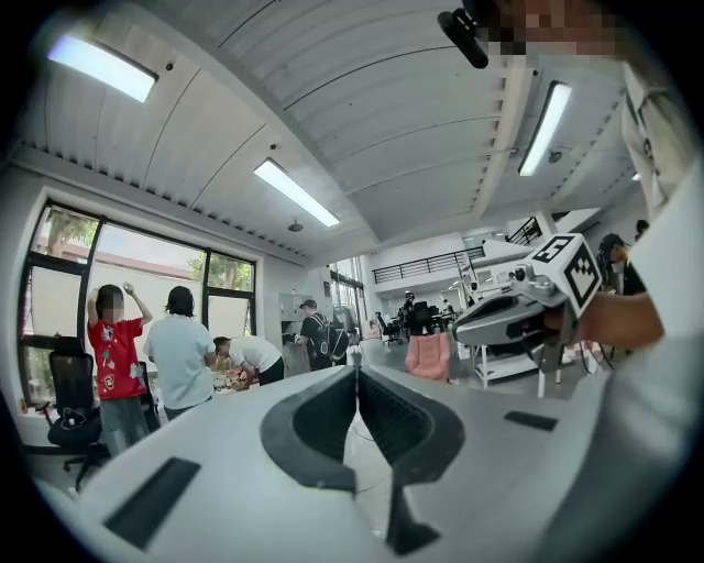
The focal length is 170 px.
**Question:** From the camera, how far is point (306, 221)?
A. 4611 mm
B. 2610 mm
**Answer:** B

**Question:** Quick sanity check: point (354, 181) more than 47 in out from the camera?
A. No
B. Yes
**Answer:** B

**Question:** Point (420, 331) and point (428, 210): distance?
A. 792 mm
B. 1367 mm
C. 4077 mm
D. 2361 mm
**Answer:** D

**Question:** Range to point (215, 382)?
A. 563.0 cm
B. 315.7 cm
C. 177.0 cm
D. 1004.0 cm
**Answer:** C

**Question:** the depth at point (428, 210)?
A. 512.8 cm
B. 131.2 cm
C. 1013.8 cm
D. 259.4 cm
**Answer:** D

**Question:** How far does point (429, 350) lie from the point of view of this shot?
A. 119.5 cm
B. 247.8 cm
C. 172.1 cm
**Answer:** B

